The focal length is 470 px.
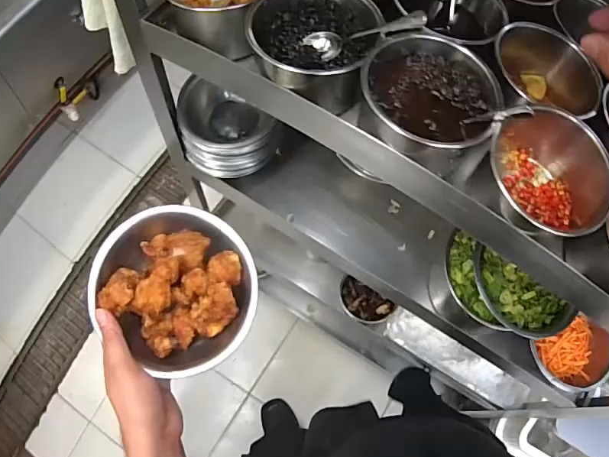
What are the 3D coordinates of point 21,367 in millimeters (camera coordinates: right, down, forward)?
(-1053, 467, 1440)

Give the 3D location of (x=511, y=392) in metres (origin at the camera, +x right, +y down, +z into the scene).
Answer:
(0.445, 0.348, 0.899)

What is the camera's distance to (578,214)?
0.405 m

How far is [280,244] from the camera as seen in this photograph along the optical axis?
3.672ft

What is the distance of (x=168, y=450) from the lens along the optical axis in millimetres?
395

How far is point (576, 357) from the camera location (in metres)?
0.650

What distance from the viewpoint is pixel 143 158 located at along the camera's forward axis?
1.710 meters

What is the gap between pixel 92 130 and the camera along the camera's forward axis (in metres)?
1.740

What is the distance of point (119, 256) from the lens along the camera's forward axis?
0.472m

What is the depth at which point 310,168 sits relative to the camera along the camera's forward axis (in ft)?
2.591

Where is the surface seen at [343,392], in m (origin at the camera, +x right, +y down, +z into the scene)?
(0.113, 0.493, 1.353)

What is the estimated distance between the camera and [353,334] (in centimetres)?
128.3

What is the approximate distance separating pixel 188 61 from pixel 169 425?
364mm
